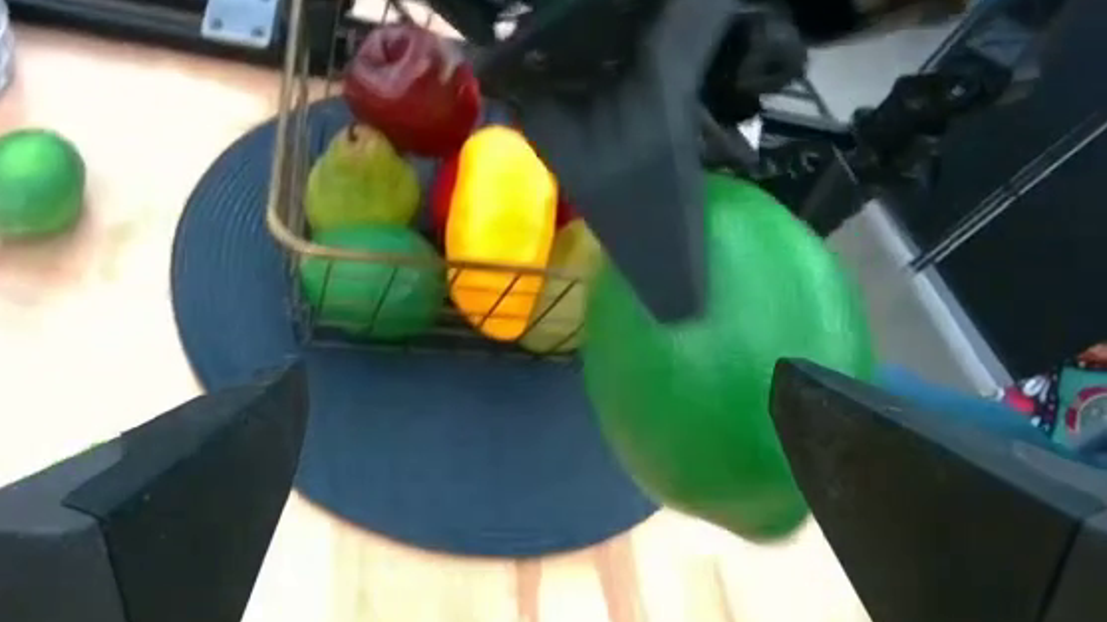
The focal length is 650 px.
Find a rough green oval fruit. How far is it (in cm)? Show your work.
Position in the image: (678, 376)
Edge pixels: (656, 498), (785, 211)
Span in the image = √((785 − 656)² + (498 − 211)²) = 315 px
Physical span ≈ 7.4 cm
Distance from the camera = focal length × physical span ÷ span in the image = 650 × 7.4 ÷ 315 = 15.3 cm
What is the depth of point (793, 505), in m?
0.14
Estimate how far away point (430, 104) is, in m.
0.37
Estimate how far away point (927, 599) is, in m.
0.07
